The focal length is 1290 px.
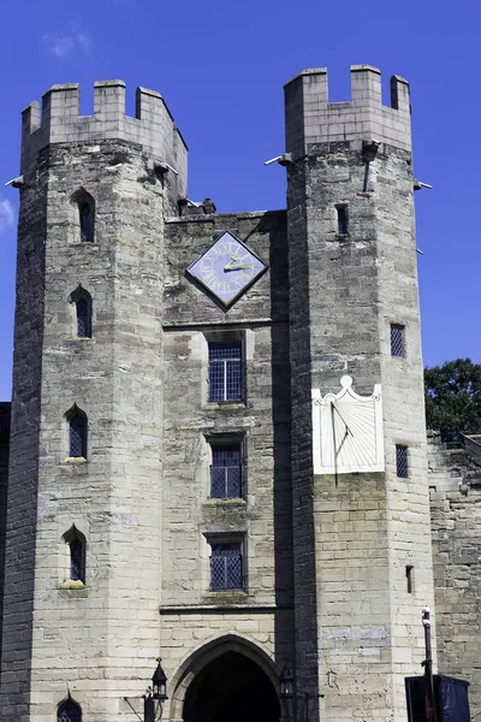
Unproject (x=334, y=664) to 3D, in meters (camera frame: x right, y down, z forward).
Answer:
(1.78, 5.73, 24.31)

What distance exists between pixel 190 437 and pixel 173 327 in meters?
2.44

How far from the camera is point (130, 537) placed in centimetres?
2567

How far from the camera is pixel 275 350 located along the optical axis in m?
27.2

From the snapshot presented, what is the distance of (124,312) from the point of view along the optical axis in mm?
26922

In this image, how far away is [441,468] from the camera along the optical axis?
2762cm

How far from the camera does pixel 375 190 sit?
26969mm

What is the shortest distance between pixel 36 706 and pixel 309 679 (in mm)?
5270

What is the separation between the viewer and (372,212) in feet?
87.8

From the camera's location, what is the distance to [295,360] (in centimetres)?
2655

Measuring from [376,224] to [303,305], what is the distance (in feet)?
7.44

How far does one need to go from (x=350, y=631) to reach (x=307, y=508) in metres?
2.54

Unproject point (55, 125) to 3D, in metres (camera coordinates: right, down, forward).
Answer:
(-4.05, -5.16, 28.27)

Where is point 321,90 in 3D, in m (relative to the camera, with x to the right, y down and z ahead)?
(1.74, -5.78, 27.58)

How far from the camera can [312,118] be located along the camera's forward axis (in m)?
27.6

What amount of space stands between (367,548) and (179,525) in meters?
4.10

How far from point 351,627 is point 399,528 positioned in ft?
7.03

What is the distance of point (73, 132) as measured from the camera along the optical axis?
92.2 feet
